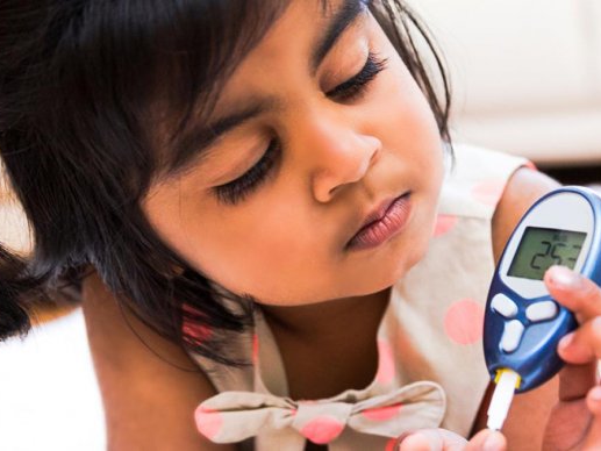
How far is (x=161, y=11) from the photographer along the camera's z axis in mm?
553

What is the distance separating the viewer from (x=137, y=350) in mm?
814

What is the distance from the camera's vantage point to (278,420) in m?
0.75

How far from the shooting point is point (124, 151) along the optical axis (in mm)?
601

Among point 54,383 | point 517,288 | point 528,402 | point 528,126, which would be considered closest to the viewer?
point 517,288

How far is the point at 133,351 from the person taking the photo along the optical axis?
816 millimetres

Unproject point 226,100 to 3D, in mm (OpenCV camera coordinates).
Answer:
(-37, -62, 567)

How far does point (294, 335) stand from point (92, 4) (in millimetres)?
324

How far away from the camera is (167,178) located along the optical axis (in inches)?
24.2

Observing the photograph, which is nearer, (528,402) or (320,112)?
(320,112)

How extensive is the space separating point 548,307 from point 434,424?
0.25 meters

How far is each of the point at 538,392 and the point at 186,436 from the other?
0.25m

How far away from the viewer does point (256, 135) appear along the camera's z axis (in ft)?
1.88

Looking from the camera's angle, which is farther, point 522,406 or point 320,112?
point 522,406

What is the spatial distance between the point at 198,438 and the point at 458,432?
7.3 inches

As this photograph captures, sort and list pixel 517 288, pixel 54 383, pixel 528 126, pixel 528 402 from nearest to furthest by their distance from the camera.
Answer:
pixel 517 288 < pixel 528 402 < pixel 54 383 < pixel 528 126

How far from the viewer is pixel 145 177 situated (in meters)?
0.62

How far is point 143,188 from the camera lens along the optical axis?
0.63 m

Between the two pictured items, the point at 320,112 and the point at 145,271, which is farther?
the point at 145,271

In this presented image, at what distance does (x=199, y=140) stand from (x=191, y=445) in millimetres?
304

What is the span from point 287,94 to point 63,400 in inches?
22.6

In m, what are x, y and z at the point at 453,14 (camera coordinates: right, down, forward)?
(0.21, -0.29, 1.53)

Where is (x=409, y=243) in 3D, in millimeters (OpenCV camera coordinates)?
(63, 10, 649)
